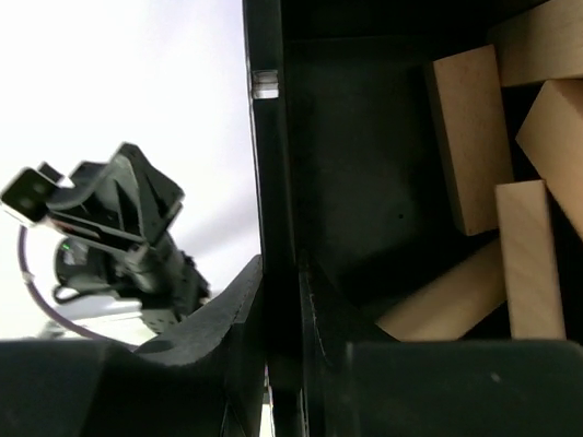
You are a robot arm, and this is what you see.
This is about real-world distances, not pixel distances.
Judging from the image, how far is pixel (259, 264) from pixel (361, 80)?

0.099 m

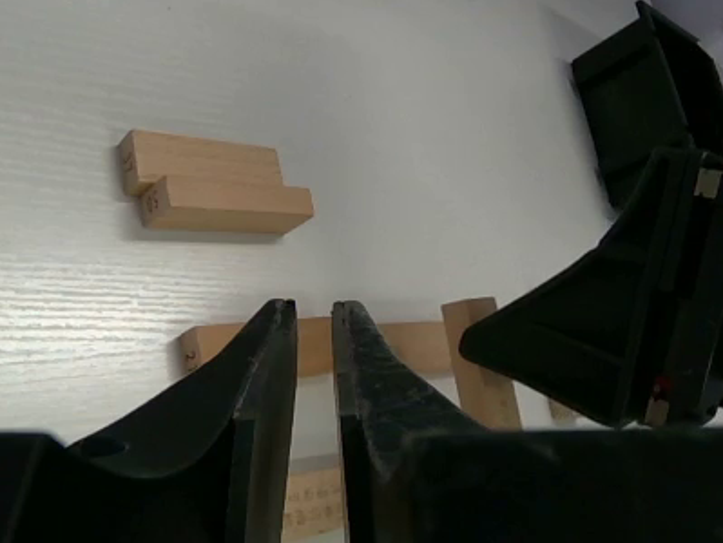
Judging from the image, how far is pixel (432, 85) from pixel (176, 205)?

0.248 m

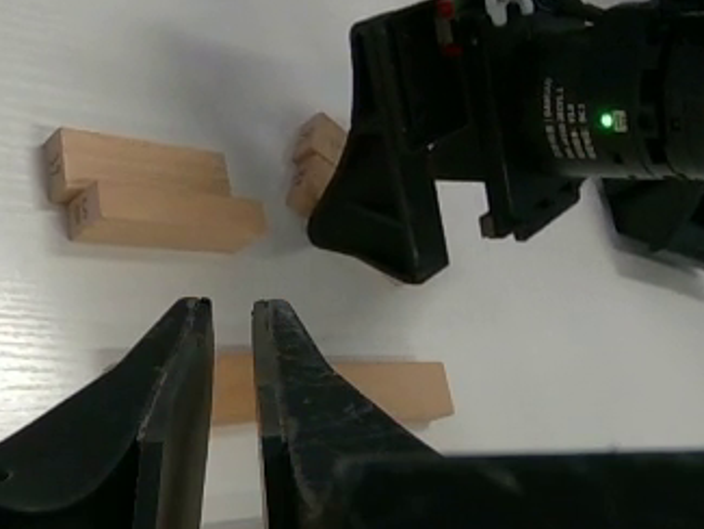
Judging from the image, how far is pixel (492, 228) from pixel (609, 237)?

0.285 m

